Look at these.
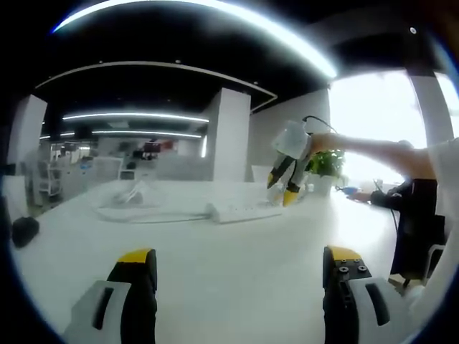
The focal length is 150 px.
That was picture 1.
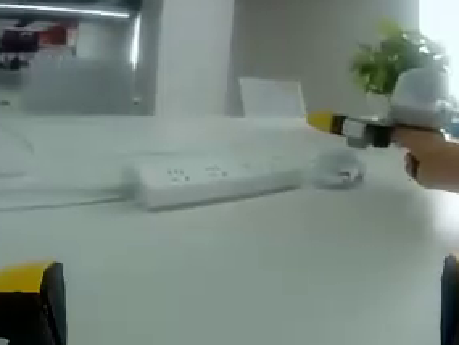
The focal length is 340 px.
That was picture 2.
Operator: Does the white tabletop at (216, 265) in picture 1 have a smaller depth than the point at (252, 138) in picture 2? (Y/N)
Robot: Y
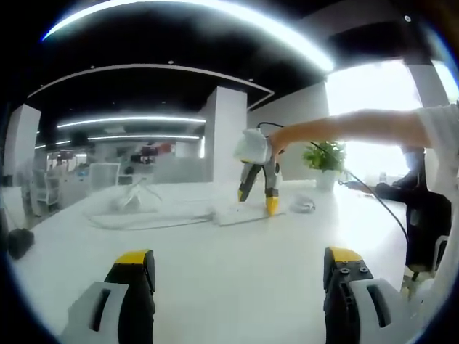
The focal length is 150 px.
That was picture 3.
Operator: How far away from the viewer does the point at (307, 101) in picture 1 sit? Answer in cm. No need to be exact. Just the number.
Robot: 209
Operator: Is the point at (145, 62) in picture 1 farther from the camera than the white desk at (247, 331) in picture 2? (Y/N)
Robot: Y
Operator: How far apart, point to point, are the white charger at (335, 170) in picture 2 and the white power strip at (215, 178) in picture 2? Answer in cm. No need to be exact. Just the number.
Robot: 21
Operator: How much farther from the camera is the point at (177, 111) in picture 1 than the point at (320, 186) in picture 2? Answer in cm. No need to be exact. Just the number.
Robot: 339
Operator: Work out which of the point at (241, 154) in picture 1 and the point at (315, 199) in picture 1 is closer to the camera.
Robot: point at (315, 199) in picture 1
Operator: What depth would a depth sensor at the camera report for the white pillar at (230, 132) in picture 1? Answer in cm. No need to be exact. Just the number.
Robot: 300
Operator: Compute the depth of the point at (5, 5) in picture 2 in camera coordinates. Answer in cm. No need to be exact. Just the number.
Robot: 318
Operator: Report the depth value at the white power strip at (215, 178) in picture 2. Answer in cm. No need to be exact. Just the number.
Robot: 34
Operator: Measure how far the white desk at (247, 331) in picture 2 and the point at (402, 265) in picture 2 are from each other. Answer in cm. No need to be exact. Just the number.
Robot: 13
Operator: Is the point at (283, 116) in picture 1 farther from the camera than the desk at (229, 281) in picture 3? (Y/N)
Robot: Y
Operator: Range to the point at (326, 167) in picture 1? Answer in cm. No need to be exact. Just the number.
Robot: 91
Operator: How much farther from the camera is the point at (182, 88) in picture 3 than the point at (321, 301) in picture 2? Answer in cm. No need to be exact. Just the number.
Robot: 274
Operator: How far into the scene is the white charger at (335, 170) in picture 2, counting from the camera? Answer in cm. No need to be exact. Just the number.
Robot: 47
